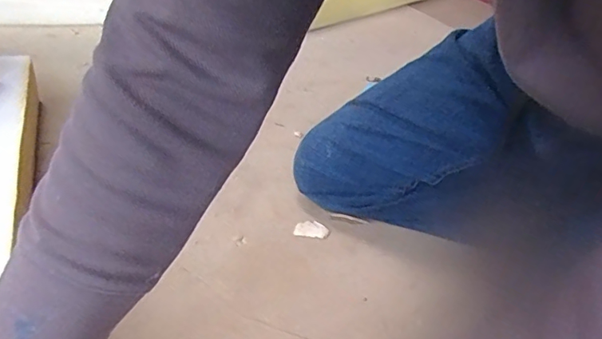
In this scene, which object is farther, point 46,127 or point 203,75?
point 46,127

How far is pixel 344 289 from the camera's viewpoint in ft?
1.858

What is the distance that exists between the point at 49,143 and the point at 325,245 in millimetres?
439

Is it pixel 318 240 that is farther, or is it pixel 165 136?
pixel 318 240

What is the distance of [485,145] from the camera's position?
53.0 centimetres

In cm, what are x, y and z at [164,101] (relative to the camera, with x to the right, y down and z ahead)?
(-7.2, -3.6, 24.9)

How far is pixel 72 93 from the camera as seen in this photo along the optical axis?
86.5cm

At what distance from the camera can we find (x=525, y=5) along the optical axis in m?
0.267

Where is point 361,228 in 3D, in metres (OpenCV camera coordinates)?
(0.083, 0.080, 0.648)

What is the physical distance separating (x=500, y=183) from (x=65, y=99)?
73.0 cm

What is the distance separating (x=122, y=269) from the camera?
0.262 meters

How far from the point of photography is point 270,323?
1.718 feet

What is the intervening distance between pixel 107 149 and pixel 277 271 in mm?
370

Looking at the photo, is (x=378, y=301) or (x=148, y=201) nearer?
(x=148, y=201)

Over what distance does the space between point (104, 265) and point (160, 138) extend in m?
0.075

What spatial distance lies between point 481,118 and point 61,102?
27.27 inches

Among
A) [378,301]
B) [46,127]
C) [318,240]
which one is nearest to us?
[378,301]

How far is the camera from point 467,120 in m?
0.545

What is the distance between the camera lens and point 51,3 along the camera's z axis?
46.74 inches

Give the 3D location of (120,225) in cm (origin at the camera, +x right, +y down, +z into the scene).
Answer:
(-9.7, 3.0, 25.4)

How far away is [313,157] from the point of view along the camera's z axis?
0.631 metres

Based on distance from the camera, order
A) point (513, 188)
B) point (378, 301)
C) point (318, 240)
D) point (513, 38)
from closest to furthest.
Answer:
point (513, 38), point (513, 188), point (378, 301), point (318, 240)

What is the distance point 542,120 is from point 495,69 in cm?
9.1
